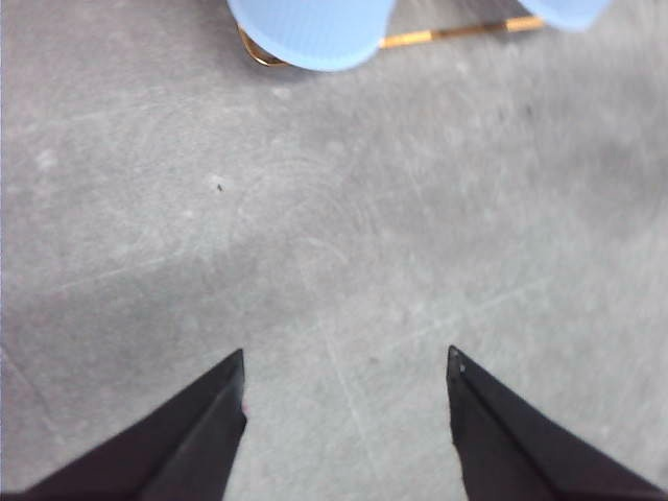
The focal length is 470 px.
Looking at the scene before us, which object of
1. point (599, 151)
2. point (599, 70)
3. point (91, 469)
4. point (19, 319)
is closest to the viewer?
point (91, 469)

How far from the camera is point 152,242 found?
239 millimetres

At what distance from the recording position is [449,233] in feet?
0.953

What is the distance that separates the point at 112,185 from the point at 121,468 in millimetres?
197

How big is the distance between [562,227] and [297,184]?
178 millimetres

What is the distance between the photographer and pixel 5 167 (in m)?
0.228

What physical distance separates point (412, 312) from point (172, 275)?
5.15 inches

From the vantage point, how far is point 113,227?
0.235 m

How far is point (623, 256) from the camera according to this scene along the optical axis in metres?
0.325

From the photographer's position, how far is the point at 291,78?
28.6cm

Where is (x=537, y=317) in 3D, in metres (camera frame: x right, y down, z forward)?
(0.117, 0.042, 0.293)

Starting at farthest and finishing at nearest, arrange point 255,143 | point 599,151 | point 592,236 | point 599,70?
point 599,70, point 599,151, point 592,236, point 255,143

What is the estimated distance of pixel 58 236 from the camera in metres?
0.227

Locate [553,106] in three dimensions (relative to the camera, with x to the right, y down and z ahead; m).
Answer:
(0.148, -0.103, 0.342)

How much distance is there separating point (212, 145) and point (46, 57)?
94mm

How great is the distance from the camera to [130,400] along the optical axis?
21.8cm

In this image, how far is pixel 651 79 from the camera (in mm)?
382

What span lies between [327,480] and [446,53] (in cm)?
27.5

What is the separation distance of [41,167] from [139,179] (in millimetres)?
44

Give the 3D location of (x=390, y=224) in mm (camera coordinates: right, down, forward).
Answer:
(26, -15, 280)

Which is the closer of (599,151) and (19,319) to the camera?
(19,319)

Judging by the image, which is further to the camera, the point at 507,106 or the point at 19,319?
the point at 507,106
